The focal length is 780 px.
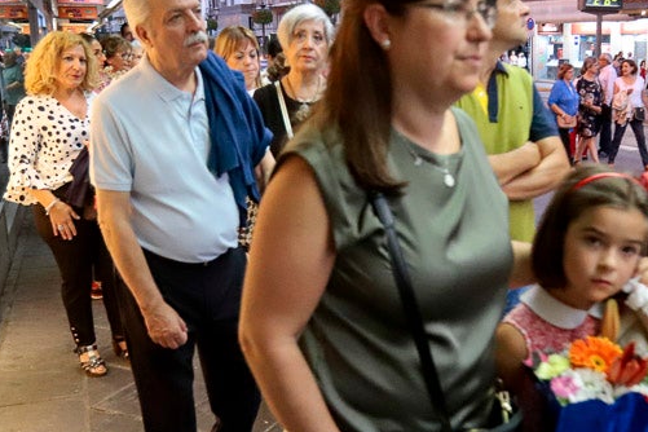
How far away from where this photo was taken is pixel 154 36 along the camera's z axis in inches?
118

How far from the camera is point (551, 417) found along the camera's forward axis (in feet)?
5.13

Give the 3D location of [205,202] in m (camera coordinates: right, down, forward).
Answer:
(-0.43, -0.05, 3.08)

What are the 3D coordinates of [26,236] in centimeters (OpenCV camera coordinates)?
(-320, 22, 921)

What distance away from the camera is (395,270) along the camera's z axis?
1.42 m

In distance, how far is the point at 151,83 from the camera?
300cm

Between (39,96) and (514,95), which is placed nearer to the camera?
(514,95)

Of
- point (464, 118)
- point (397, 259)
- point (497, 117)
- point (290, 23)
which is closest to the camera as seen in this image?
point (397, 259)

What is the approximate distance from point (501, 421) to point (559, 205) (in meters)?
0.58

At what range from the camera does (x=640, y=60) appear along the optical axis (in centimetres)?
3268

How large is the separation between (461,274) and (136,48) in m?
8.18

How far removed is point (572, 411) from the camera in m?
1.46

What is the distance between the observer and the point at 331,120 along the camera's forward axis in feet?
4.90

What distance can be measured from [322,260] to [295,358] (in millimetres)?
192

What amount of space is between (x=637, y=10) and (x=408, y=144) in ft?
111

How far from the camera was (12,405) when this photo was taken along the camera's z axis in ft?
15.3

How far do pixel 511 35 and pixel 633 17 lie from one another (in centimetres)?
3409

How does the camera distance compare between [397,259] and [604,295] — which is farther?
[604,295]

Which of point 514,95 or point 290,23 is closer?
point 514,95

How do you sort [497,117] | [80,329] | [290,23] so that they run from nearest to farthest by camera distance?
[497,117]
[290,23]
[80,329]

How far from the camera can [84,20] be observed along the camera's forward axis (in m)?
31.8

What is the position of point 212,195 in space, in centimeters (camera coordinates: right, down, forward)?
(-41, -8, 312)

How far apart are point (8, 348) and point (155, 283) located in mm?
2925
